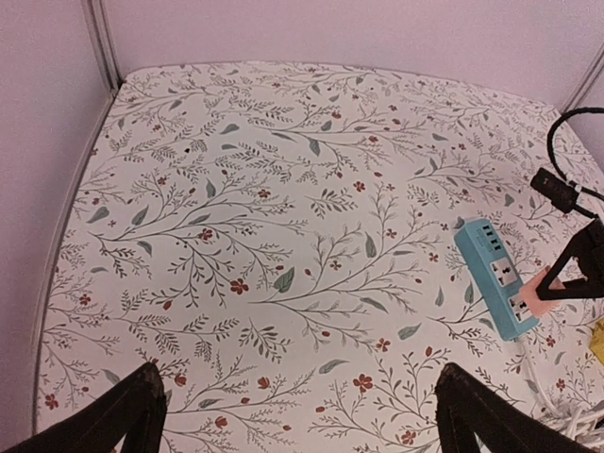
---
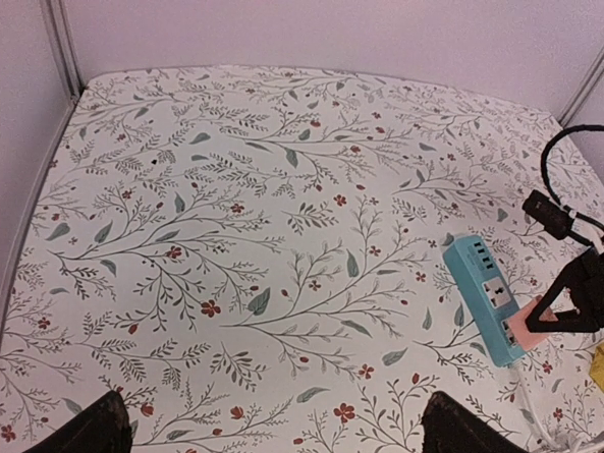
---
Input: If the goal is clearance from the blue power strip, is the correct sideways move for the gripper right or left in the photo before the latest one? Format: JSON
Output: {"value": "left"}
